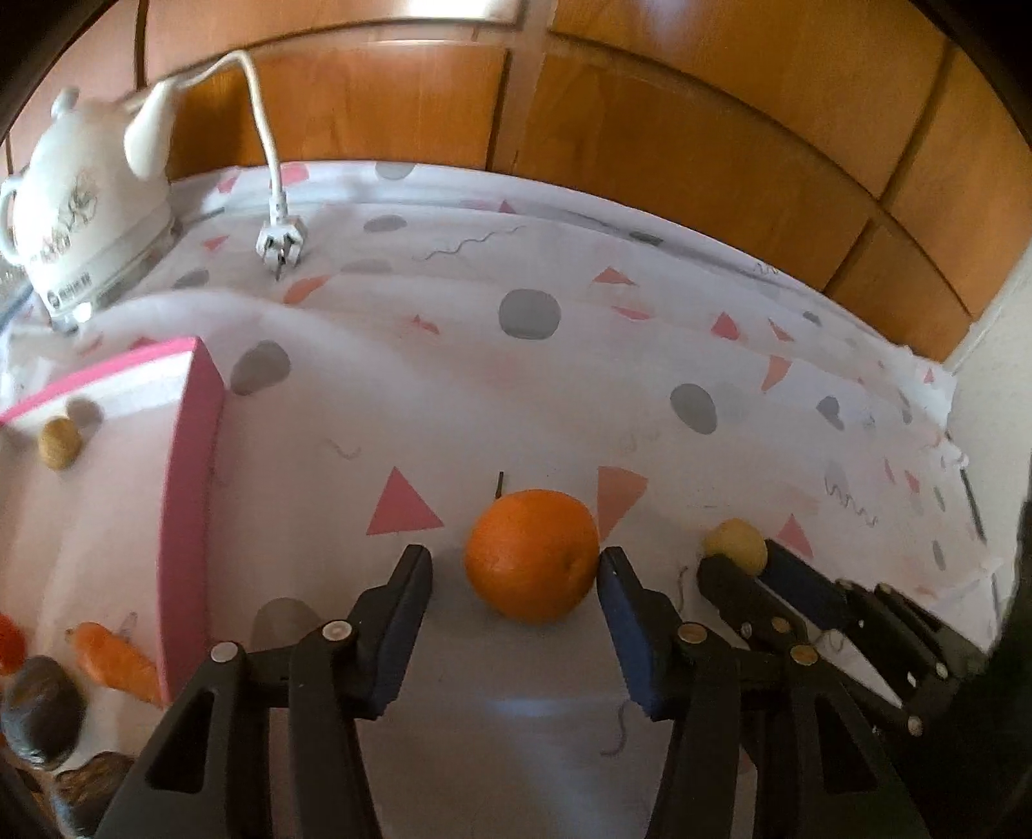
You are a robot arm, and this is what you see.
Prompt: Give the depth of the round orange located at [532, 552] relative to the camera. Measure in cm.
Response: 10.2 cm.

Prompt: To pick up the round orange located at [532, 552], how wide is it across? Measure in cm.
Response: 3.8 cm.

